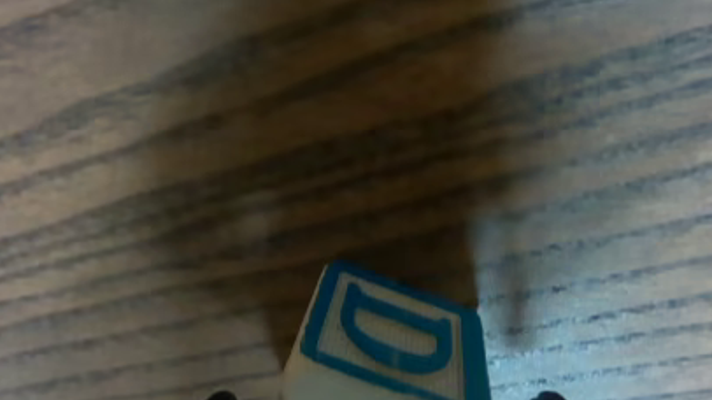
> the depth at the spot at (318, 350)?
7.8 centimeters
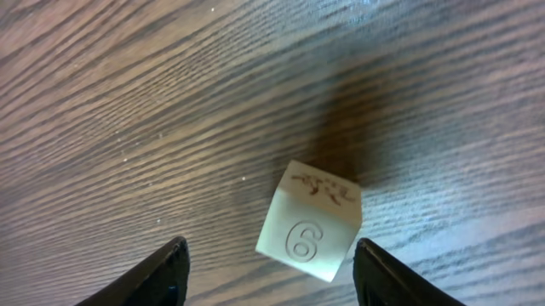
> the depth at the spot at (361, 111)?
10.6 centimeters
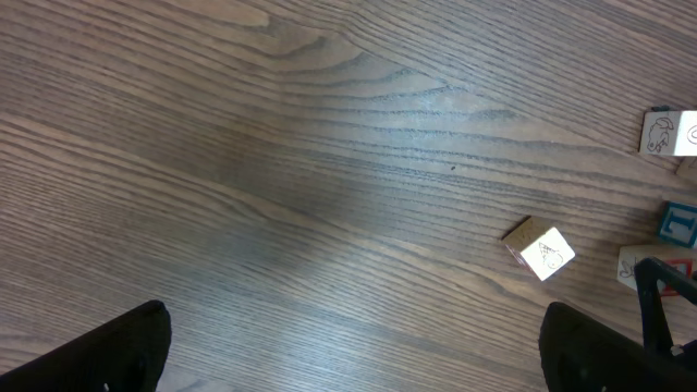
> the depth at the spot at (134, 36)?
23.6 centimeters
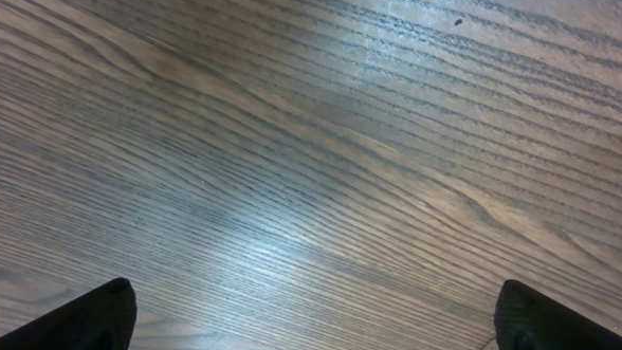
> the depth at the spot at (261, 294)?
21.7 centimeters
